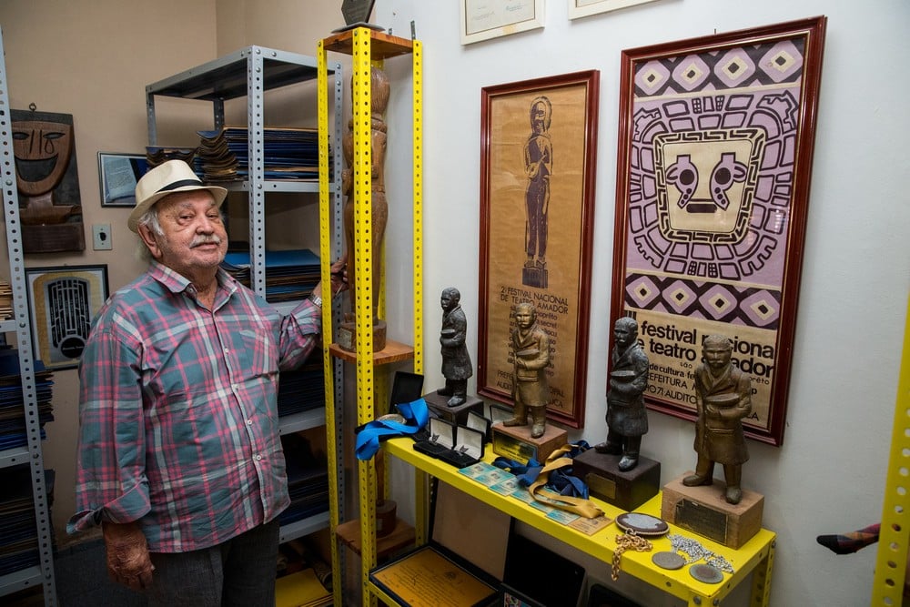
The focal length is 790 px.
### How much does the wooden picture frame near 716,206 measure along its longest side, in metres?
0.86 metres

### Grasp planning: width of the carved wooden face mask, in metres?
0.22 metres

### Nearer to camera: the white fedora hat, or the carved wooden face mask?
the white fedora hat

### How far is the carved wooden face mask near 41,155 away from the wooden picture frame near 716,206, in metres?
2.63 metres

